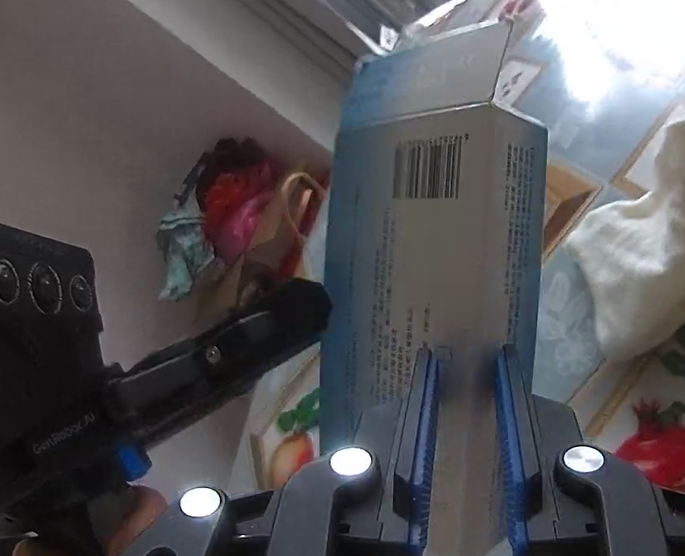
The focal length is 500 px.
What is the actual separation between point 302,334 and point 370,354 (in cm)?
2.5

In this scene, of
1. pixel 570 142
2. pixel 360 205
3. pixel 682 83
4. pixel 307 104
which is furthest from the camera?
pixel 307 104

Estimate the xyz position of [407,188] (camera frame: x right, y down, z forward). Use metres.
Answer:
(0.017, -0.023, 0.128)

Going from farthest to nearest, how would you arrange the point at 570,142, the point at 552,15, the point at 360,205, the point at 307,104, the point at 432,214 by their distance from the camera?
the point at 307,104, the point at 552,15, the point at 570,142, the point at 360,205, the point at 432,214

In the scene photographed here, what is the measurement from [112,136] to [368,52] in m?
0.81

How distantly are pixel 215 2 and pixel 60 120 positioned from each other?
1.965 feet

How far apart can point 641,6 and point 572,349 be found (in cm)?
26.9

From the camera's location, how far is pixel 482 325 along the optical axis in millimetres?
114

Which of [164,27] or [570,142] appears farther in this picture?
[164,27]

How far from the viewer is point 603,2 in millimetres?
323

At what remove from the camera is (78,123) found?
132.2 centimetres

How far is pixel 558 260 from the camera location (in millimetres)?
251

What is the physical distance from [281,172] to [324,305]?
1.27 meters

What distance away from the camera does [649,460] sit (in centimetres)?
15.9

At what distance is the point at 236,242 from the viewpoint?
1.29 m

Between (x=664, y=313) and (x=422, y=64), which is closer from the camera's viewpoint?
(x=422, y=64)

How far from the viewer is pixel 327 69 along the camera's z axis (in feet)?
4.52

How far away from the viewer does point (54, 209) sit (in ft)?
4.41

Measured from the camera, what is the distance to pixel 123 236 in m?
1.45

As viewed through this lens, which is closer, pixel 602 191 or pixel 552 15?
pixel 602 191

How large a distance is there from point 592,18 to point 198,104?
1.15 m

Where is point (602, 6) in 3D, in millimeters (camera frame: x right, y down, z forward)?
(201, -223, 320)

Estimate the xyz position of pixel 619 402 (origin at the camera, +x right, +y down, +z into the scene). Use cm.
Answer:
(11.4, 5.6, 18.3)
